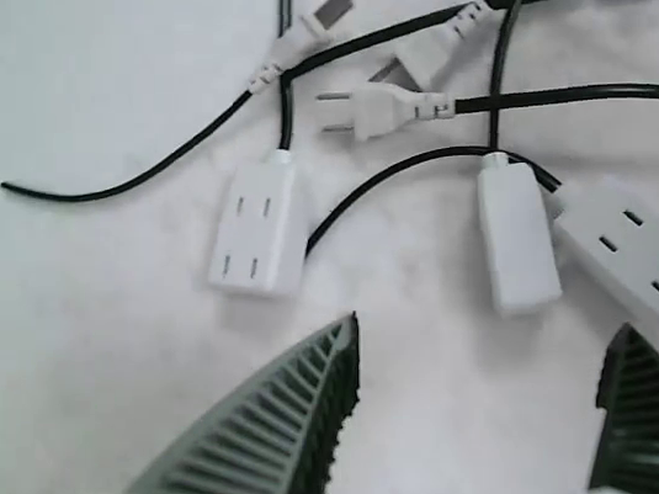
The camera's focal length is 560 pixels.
**Question:** What distance separates the lone socket at [254, 224] from the camera? Give it in centimeters. Answer in a sentence.
**Answer:** I'd say 18.8 centimeters.

**Question:** Report the longest visible dimension of the paired socket at [519, 233]. Give it in centimeters. Answer in a sentence.
**Answer:** I make the paired socket at [519, 233] about 5.2 centimeters.

**Question:** Next: overall length of the lone socket at [254, 224]. Give it in centimeters. Tell me briefly.
**Answer:** Looks like 4.9 centimeters.

**Question:** distance camera the paired socket at [519, 233]
Give it in centimeters. Tell me briefly.
**Answer:** Roughly 17.6 centimeters from the viewpoint.

**Question:** Can I get the width of the lone socket at [254, 224]? Give it in centimeters. Tell me briefly.
**Answer:** Probably around 3.1 centimeters.

**Question:** The paired socket at [519, 233] — how wide is it in reality? Give it in centimeters. Tell me briefly.
**Answer:** Best guess: 2.0 centimeters.

